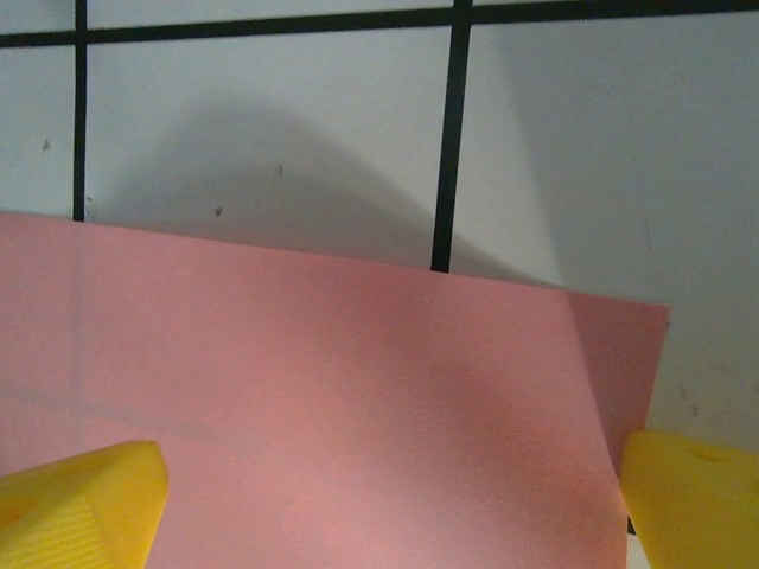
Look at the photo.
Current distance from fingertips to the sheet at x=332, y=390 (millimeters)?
24 millimeters
